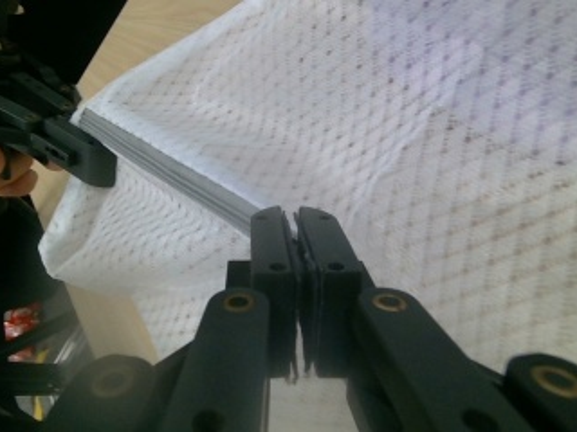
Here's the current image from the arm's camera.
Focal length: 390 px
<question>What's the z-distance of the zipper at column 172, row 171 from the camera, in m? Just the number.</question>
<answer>0.149</answer>
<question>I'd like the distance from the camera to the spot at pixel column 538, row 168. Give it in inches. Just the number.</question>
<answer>4.8</answer>
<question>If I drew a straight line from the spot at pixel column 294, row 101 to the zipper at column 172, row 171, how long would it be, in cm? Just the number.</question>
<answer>7.4</answer>
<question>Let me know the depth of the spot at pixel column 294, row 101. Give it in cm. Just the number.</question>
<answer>19.1</answer>
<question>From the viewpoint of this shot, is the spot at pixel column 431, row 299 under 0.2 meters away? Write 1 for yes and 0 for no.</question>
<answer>1</answer>
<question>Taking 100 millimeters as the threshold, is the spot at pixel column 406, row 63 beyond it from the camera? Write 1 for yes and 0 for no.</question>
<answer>1</answer>
